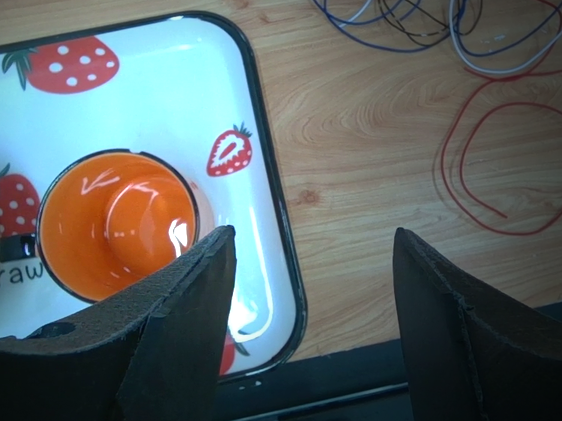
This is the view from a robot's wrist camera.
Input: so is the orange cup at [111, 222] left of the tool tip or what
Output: Yep
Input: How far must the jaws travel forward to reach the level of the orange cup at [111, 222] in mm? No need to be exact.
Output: ~115 millimeters
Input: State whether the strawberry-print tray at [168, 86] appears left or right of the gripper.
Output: Left
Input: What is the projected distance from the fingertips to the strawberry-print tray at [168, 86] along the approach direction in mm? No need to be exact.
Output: ~204 millimeters
